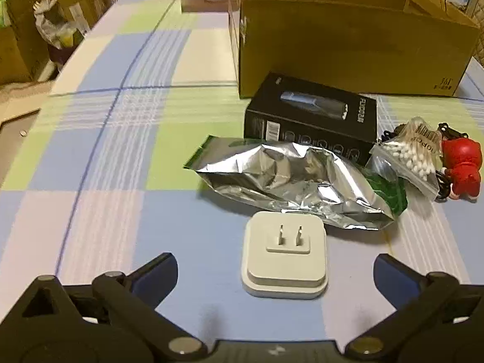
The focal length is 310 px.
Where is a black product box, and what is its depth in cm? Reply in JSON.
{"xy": [290, 109], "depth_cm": 29.5}
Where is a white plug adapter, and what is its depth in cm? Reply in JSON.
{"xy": [283, 262], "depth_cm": 21.2}
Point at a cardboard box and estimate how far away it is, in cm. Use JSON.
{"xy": [350, 28], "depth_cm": 31.1}
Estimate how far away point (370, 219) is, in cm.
24.1
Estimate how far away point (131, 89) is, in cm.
36.9
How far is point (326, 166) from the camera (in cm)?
25.6
